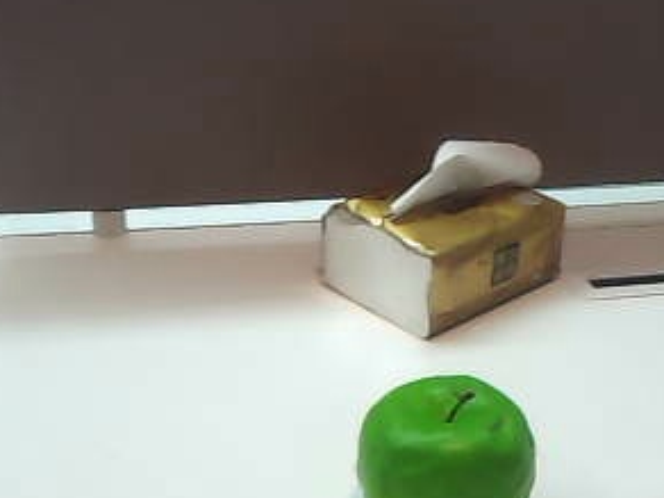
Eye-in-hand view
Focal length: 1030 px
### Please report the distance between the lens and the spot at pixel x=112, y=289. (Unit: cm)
67.9 centimetres

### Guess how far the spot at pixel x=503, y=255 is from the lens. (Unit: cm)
65.3 centimetres

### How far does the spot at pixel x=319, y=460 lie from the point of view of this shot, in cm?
52.0 centimetres

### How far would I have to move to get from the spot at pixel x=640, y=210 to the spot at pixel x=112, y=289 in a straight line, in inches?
16.5 inches

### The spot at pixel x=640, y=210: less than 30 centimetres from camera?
nope

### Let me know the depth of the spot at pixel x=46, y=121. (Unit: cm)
69.8 centimetres

